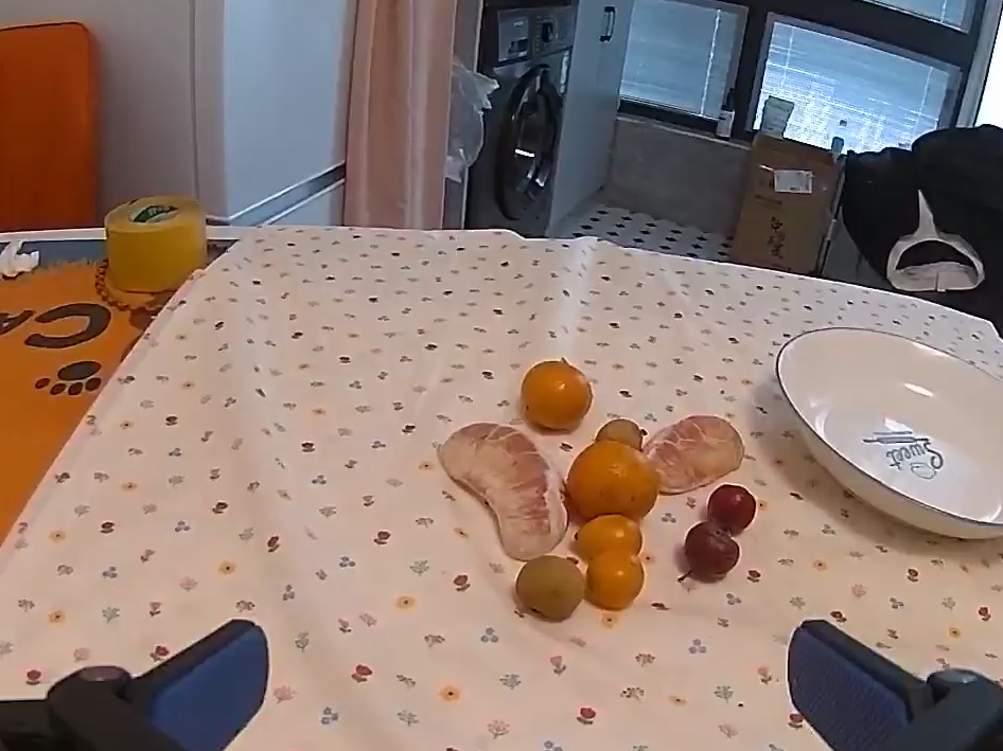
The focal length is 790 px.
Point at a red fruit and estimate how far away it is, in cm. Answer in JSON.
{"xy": [731, 503], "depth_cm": 37.6}
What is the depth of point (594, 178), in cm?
274.8
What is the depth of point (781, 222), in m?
2.494
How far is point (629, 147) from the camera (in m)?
2.833
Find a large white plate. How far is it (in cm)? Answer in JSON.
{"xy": [925, 436], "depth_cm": 47.5}
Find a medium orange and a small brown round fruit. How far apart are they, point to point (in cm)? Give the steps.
Medium orange: pixel (613, 480), depth ≈ 36.0 cm
Small brown round fruit: pixel (713, 552), depth ≈ 34.8 cm
Difference across the image ≈ 5.5 cm
Depth difference = 36.0 − 34.8 = 1.2 cm
Distance = √(difference across the image² + depth difference²) = √(5.5² + 1.2²) = 5.6 cm
